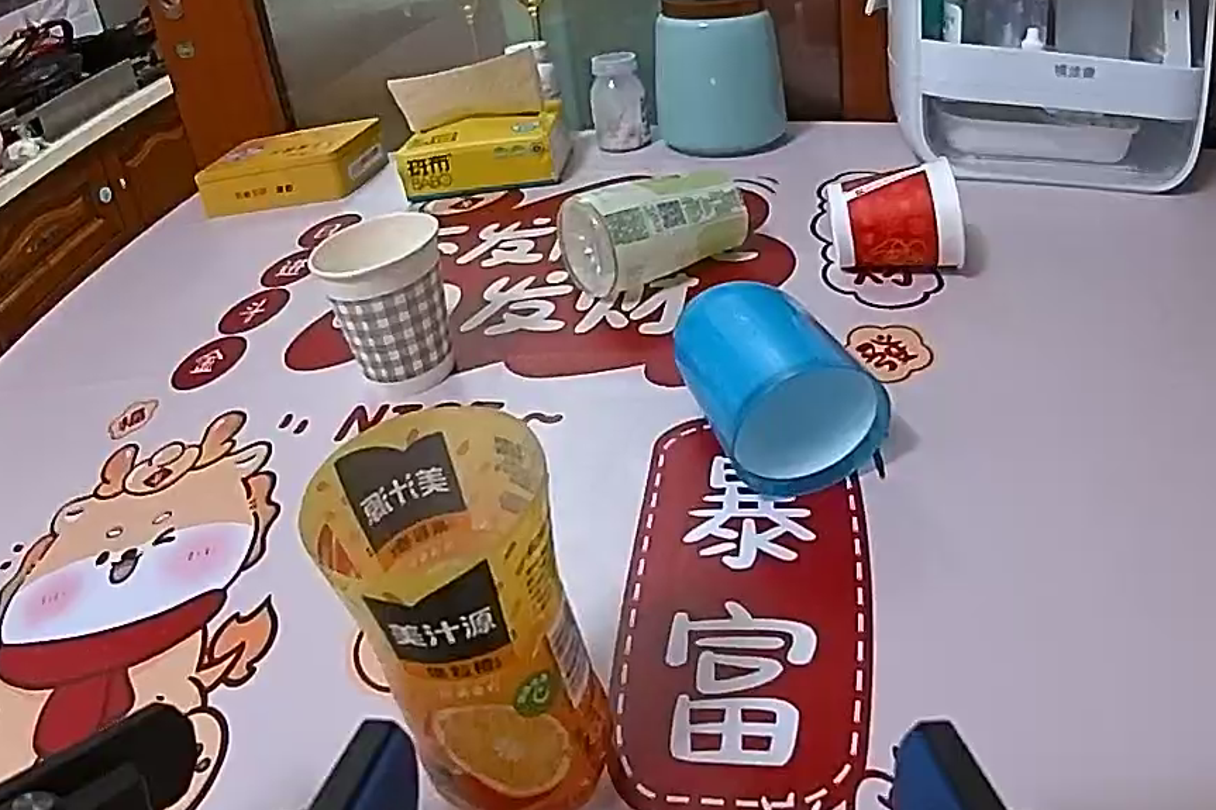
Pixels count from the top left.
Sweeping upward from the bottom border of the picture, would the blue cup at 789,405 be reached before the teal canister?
yes
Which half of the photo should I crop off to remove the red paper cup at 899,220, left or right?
right
